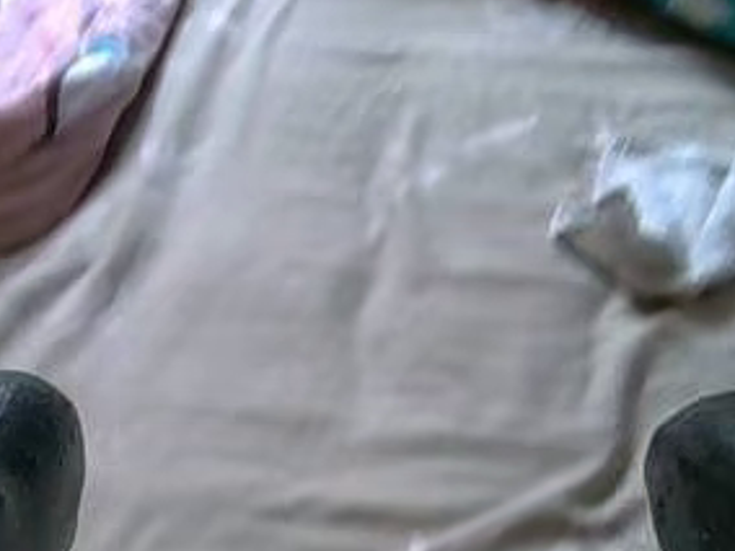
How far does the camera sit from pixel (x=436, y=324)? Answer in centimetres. 63.1 cm.
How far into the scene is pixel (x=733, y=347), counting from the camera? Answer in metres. 0.614 m.
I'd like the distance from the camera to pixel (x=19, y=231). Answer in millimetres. 689 mm.
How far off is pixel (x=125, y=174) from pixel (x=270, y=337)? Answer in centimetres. 20.5 cm.
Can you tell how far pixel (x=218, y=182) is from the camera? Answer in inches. 29.5 in.
